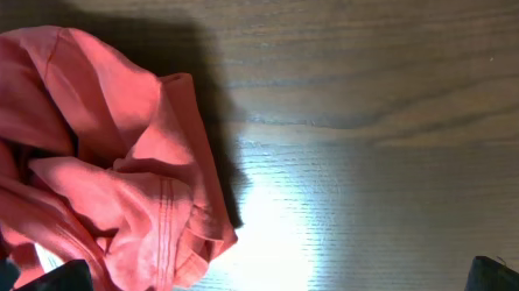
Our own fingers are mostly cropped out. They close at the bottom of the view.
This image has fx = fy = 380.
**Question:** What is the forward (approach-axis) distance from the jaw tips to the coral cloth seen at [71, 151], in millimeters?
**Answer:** 167 millimeters

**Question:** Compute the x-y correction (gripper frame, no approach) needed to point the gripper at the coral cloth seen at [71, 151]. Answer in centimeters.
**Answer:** left 14.5 centimeters, down 4.0 centimeters

